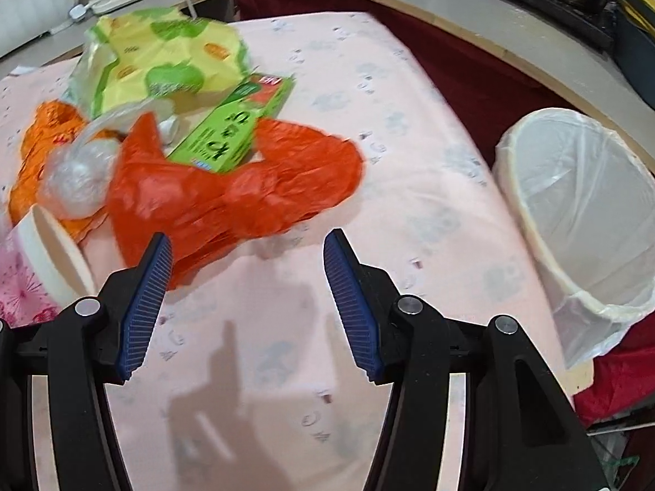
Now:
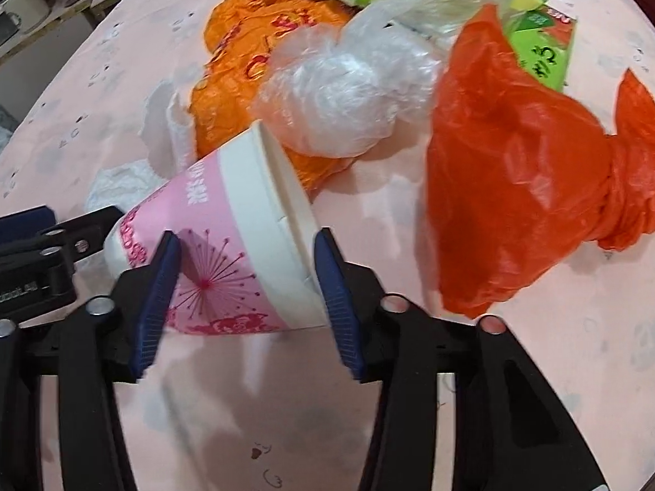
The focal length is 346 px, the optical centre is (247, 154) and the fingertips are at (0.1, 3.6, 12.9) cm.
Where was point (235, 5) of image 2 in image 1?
[40, 125]
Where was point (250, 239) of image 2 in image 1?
[38, 271]
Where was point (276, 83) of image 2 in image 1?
[44, 182]
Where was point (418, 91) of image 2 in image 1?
[106, 174]
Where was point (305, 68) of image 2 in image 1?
[54, 172]
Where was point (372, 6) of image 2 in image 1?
[84, 130]
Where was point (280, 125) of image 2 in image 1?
[50, 205]
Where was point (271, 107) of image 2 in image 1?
[44, 196]
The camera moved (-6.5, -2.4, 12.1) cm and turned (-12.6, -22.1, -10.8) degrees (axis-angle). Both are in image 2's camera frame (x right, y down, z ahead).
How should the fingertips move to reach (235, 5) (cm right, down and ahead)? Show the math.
Match in image 1: (40, 125)
Lens distortion: too large to triangulate
Depth ≈ 25.3 cm
Right of the camera ≈ -1.0 cm
Down from the camera ≈ -11.7 cm
Offset = (right, down, depth) − fingertips = (-1.0, -11.7, 25.3) − (0.1, 3.6, 12.9) = (-1.1, -15.3, 12.4) cm
Between the fingers? no
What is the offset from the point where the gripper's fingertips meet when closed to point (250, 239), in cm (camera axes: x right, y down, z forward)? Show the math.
Match in image 1: (38, 271)
Lens distortion: too large to triangulate
Depth ≈ 11.3 cm
Right of the camera = (x − centre x) × depth / focal length = (250 − 247) × 11.3 / 346 = 0.1 cm
Down from the camera = (y − centre y) × depth / focal length = (239 − 154) × 11.3 / 346 = 2.8 cm
Offset = (right, down, depth) − fingertips = (0.1, 2.8, 11.3) − (0.1, 3.6, 12.9) = (0.0, -0.8, -1.6) cm
Between the fingers? maybe
